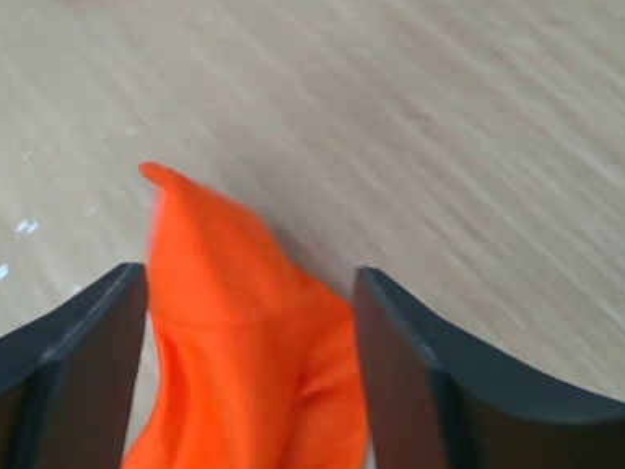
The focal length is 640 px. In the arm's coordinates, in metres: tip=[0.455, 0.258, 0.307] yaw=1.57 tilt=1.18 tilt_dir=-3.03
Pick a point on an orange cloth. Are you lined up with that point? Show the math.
Orange cloth: at (243, 464)
Spot straight below the gripper: (361, 354)
Offset right in the image ≈ -0.066 m
Offset up in the image ≈ -0.065 m
Image right, in the arm's axes = (cos(yaw), sin(yaw)) = (cos(1.57), sin(1.57)) = (0.001, 1.000)
Image up, in the arm's axes = (-sin(yaw), cos(yaw)) = (-1.000, 0.001)
Move = offset right · image right + offset up · image up = -0.066 · (0.001, 1.000) + (-0.065) · (-1.000, 0.001) = (0.065, -0.066) m
New position = tip + move = (0.455, 0.258) + (0.065, -0.066) = (0.520, 0.192) m
Distance to move = √(0.065² + (-0.066)²) = 0.093 m
Lined up (within 0.02 m)? 0.093 ≥ 0.02, so no
